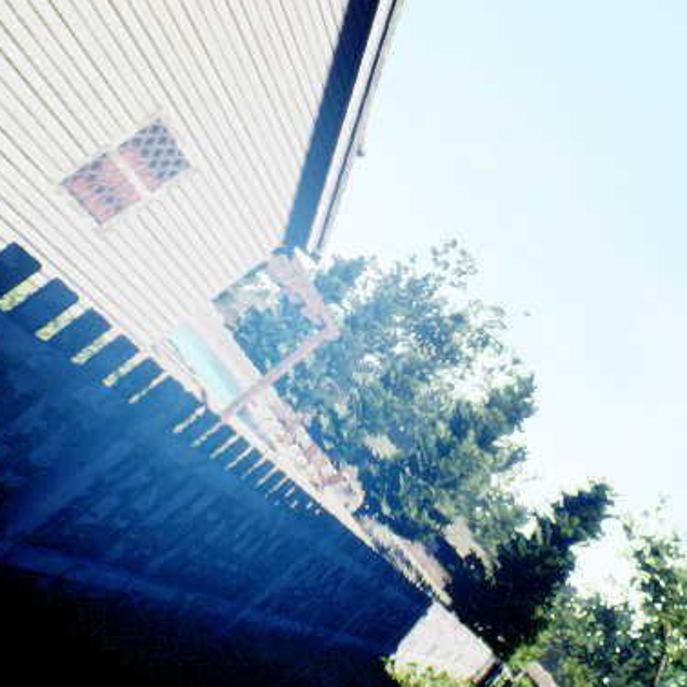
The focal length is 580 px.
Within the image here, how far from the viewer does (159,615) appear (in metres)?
4.18

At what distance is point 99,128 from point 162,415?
5.08m

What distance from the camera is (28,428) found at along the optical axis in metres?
2.41

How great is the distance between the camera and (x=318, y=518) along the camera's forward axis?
16.0ft

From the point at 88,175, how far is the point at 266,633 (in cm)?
558

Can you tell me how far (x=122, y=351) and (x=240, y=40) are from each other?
18.7ft

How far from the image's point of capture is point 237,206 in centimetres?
837

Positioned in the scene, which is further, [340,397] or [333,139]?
[340,397]

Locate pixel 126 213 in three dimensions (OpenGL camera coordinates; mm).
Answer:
(-2807, 1705, -7431)

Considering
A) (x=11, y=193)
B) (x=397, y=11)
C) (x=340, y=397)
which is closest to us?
(x=11, y=193)

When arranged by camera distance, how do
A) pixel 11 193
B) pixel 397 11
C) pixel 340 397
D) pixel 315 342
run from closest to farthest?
pixel 11 193 → pixel 397 11 → pixel 315 342 → pixel 340 397

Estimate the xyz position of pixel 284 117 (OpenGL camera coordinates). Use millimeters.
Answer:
(-824, 3173, -7844)

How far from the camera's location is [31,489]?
2.64 meters

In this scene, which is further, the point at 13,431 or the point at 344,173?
the point at 344,173

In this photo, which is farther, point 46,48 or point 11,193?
point 11,193

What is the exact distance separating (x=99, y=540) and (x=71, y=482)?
28.2 inches

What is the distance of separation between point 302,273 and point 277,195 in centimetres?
206

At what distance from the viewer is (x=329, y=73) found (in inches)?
308

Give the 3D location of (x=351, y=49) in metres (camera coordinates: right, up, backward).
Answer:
(0.11, 4.13, -7.78)

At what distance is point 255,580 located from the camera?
490cm

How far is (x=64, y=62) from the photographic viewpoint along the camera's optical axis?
5.82 meters

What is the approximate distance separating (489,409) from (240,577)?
32.0m

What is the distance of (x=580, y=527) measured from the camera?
105 feet
